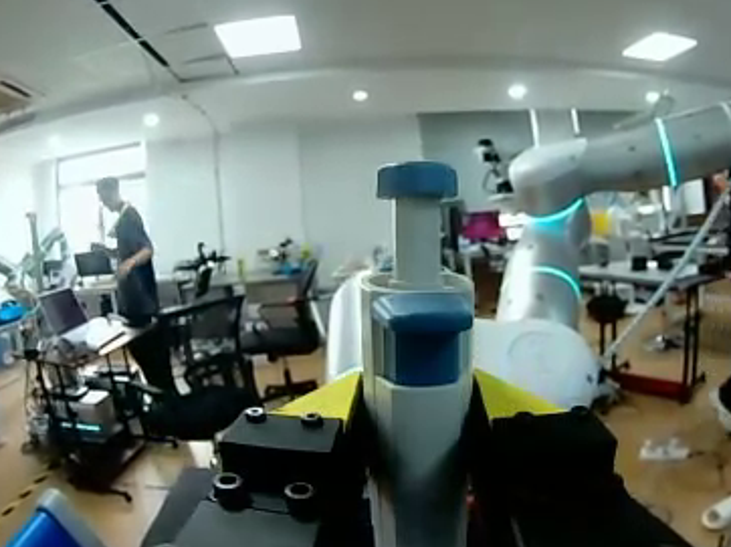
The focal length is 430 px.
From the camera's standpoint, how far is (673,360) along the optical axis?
2.427 metres

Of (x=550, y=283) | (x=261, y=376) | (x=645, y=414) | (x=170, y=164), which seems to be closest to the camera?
(x=550, y=283)

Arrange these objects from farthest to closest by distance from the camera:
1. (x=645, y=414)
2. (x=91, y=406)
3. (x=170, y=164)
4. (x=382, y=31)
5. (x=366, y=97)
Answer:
(x=170, y=164), (x=366, y=97), (x=382, y=31), (x=91, y=406), (x=645, y=414)

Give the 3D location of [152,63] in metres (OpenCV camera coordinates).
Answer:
(-1.802, -1.626, 2.890)

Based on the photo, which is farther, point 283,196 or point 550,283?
point 283,196

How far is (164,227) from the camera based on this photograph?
198.40 inches

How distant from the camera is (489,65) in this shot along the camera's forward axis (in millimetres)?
3692

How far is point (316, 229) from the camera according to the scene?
521.6 cm

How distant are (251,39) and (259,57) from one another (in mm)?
469

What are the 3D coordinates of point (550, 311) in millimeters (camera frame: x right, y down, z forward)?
(197, 46, 432)

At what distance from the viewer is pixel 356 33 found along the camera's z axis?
9.775 feet

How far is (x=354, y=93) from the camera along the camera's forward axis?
4.290 meters

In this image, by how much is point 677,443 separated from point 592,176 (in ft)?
5.828

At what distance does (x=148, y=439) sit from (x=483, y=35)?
12.739 feet

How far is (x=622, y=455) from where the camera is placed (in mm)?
1604

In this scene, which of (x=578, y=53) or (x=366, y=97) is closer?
(x=578, y=53)

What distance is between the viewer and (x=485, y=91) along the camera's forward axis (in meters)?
4.514

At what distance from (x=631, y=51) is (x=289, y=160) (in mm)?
4130

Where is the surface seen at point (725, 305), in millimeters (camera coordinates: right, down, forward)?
(3424, 457, 3061)

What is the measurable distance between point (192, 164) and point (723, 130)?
547.7 centimetres

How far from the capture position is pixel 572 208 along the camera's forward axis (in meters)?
0.550

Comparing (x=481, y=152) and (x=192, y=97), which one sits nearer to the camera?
(x=481, y=152)

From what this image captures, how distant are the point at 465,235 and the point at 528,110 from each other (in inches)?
79.53
